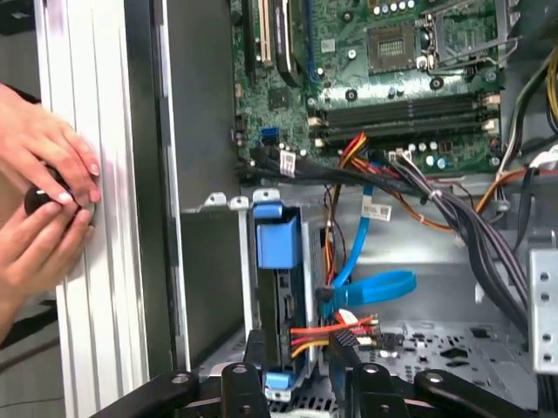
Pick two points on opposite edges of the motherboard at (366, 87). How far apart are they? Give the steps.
True span ≈ 24.4 cm
Opposite edges: (234, 87), (500, 87)
Span in the image = 500 - 234 = 266 px
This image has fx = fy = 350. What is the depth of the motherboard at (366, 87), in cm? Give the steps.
Distance from the camera = focal length * true span / span in the image = 350 * 24.4 / 266 = 32.1 cm
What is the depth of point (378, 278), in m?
0.235
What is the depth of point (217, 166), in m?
0.312
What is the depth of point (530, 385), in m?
0.225
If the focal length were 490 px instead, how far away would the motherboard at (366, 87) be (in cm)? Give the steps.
Distance from the camera = focal length * true span / span in the image = 490 * 24.4 / 266 = 44.9 cm
